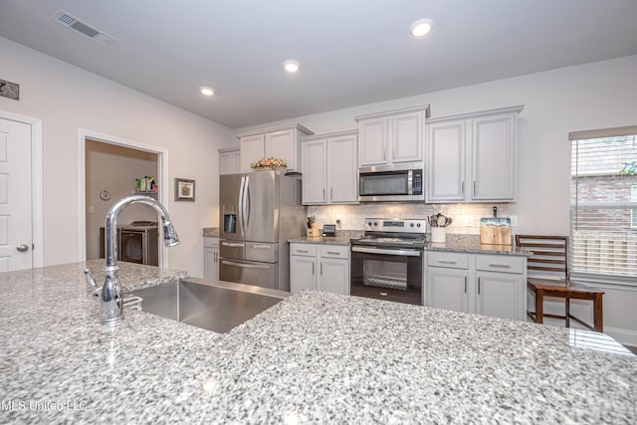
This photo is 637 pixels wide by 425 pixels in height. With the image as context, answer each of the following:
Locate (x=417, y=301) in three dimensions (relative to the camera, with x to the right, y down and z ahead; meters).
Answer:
(0.96, 0.86, 2.46)

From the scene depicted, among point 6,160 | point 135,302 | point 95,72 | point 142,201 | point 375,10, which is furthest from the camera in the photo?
point 95,72

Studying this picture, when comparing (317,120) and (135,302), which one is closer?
(135,302)

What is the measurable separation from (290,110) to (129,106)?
1.96 meters

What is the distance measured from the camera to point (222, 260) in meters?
3.36

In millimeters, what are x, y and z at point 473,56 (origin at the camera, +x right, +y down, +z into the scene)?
(1447, -1461, 2369)

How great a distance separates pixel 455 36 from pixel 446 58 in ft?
1.03

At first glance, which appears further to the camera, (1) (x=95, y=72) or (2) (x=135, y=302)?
(1) (x=95, y=72)

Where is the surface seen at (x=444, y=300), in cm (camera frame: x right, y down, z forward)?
(121, 84, 243)

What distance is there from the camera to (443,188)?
278 centimetres

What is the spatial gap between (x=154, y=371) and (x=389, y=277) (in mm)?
2386

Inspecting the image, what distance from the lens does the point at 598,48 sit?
2268 millimetres

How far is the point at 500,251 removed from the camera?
2236 mm

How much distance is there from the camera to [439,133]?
9.10 ft

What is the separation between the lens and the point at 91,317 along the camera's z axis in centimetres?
83

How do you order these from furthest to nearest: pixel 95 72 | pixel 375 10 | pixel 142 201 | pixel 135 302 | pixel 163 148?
pixel 163 148
pixel 95 72
pixel 375 10
pixel 135 302
pixel 142 201

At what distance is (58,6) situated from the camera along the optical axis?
1809 mm

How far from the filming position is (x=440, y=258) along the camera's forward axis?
246cm

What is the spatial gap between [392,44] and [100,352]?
2.67m

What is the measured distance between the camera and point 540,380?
0.50m

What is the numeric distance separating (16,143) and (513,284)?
4.50 metres

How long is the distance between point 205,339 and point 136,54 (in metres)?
2.84

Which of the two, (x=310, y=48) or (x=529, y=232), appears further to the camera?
(x=529, y=232)
